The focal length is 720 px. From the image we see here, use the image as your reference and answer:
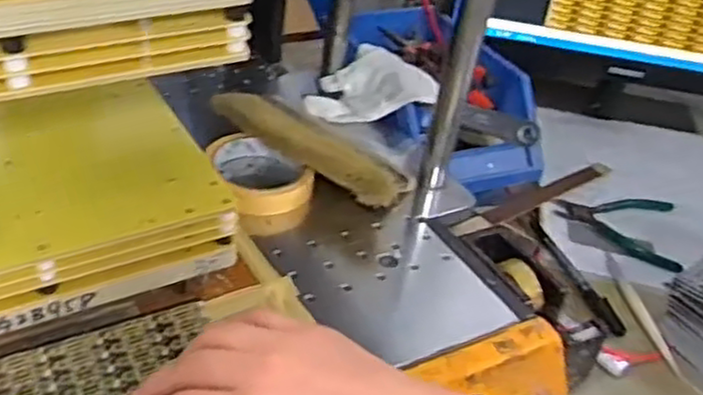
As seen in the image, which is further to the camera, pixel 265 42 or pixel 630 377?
pixel 265 42

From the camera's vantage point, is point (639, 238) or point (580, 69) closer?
point (639, 238)

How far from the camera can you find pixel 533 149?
29.49 inches

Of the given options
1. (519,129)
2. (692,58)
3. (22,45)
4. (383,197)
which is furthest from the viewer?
(692,58)

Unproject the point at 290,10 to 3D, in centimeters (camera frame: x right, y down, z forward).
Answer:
(-8.4, -25.3, 96.7)

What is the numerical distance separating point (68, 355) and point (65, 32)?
0.602ft

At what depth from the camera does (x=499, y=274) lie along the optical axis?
58.8 centimetres

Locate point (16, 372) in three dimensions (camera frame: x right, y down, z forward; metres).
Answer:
(-0.184, 0.097, 0.380)

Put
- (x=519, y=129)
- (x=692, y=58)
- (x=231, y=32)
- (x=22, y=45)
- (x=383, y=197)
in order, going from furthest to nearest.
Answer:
(x=692, y=58)
(x=519, y=129)
(x=383, y=197)
(x=231, y=32)
(x=22, y=45)

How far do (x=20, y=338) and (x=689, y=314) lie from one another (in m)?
0.516

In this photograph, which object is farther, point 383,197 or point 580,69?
point 580,69

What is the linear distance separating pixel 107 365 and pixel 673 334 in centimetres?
47.1

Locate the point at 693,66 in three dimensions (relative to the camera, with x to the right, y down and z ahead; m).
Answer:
(0.378, -0.148, 0.863)

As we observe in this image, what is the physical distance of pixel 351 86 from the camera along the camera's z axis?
72.9cm

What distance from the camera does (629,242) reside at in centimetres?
75.5

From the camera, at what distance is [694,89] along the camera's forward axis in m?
0.887

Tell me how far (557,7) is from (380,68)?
248 millimetres

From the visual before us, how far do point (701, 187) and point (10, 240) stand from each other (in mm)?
701

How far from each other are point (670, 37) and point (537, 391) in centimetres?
50.9

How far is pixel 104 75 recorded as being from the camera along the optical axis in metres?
0.354

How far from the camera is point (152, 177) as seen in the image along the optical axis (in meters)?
0.462

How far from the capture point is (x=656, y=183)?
0.828 meters

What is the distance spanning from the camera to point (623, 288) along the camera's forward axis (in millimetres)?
692
